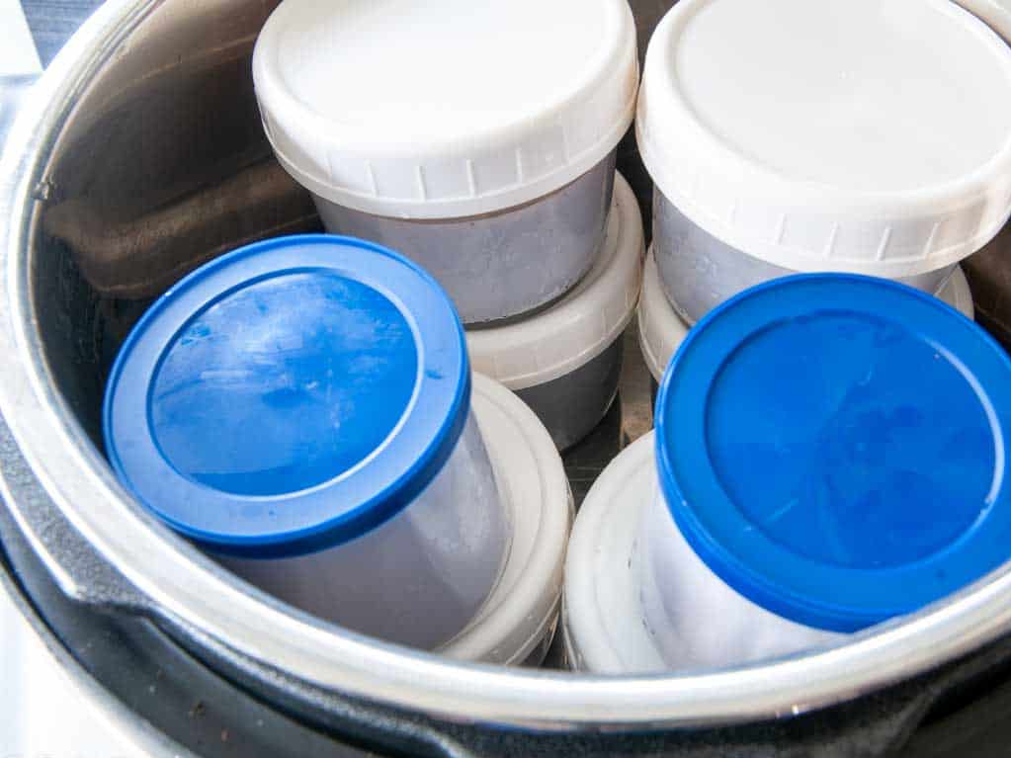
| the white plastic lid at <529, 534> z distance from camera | 14.1 inches |
